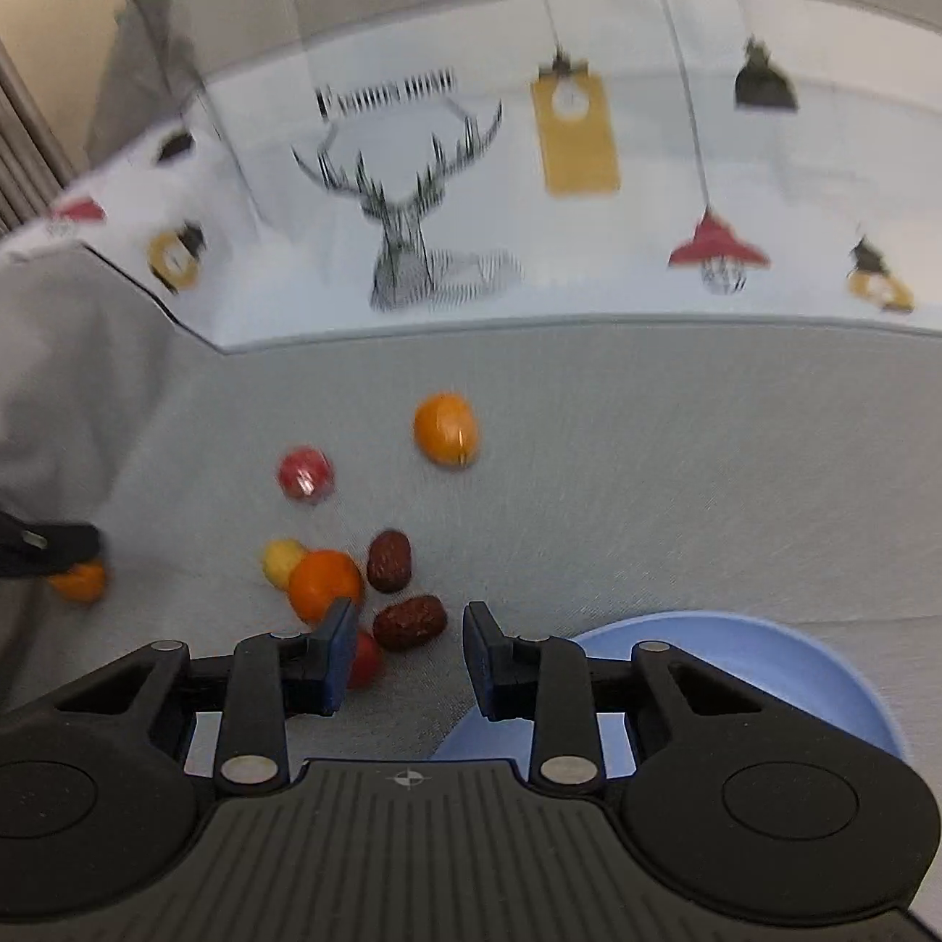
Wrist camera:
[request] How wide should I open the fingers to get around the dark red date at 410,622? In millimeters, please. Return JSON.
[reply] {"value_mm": 22}
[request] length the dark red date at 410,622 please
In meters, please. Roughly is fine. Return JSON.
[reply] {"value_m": 0.03}
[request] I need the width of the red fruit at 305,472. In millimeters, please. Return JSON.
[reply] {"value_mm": 32}
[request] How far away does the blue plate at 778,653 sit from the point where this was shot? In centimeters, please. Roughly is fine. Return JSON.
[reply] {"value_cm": 17}
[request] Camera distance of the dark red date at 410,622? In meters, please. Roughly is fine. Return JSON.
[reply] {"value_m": 0.23}
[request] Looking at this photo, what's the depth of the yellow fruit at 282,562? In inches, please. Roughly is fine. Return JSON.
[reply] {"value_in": 10}
